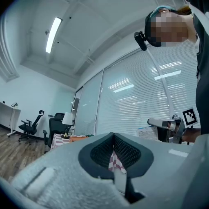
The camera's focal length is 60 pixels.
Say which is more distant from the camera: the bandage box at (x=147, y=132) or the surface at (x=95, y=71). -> the surface at (x=95, y=71)
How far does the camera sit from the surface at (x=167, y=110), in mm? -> roughly 435 millimeters
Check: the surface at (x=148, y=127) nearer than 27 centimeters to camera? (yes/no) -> yes
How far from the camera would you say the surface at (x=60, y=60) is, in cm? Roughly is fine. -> roughly 228 centimeters
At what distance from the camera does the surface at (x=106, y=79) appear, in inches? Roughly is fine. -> roughly 51 inches
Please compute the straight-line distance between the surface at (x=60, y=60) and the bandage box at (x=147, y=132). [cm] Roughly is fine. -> roughly 379 centimeters
